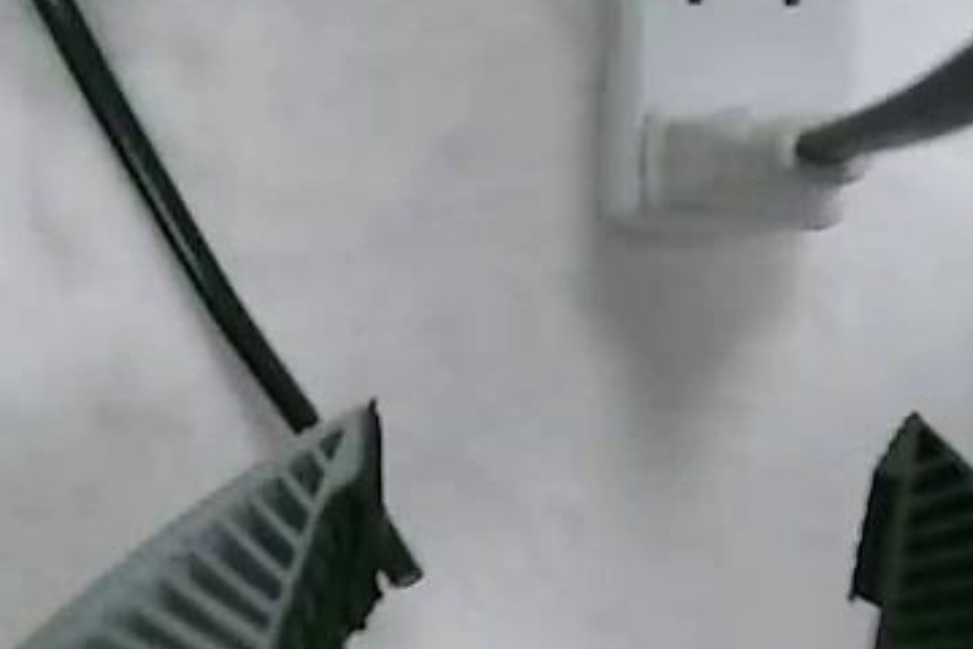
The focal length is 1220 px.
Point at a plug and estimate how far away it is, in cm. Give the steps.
Pixel: (728, 47)
Opposite edges: (612, 6), (850, 6)
Span in the image = 850 − 612 = 238 px
True span ≈ 3.0 cm
Depth = focal length × true span / span in the image = 1220 × 3.0 / 238 = 15.4 cm
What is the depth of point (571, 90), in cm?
17.4
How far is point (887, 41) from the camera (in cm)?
17.0
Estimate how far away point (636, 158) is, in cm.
15.4
